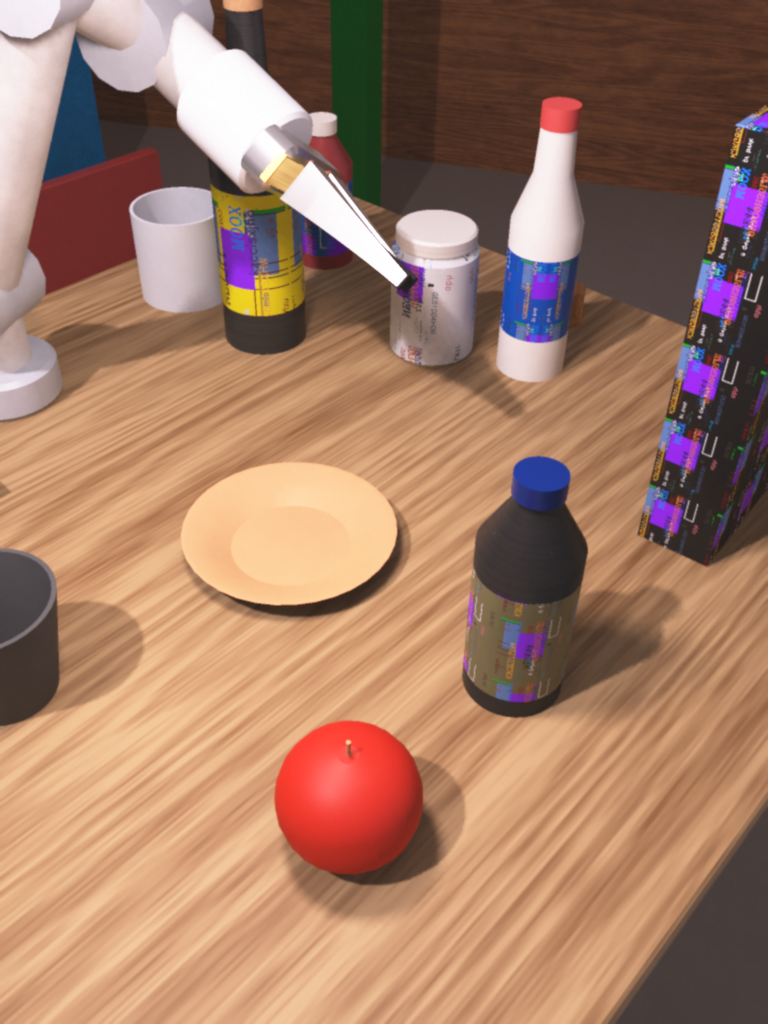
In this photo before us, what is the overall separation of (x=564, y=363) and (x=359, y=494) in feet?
0.915

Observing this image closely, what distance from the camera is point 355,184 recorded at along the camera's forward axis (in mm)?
3046

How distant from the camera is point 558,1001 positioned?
480 millimetres

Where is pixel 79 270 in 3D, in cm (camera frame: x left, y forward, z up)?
(89.5, 294.9, 70.9)

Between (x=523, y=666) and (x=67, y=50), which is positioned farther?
(x=67, y=50)

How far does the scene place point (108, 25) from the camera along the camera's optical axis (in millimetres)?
656

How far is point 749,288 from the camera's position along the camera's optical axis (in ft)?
1.921

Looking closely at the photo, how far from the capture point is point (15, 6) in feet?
1.972

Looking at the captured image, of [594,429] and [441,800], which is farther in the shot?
[594,429]

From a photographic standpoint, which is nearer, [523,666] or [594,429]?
[523,666]

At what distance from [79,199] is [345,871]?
270.6 cm

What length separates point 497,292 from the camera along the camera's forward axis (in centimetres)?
101.6

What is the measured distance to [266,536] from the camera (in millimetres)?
724

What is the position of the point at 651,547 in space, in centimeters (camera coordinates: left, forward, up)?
(-19.4, 72.7, -2.6)

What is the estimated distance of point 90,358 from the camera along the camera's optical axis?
2.985 ft

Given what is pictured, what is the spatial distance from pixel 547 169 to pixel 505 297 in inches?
4.59

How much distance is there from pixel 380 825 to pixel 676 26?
10.966ft
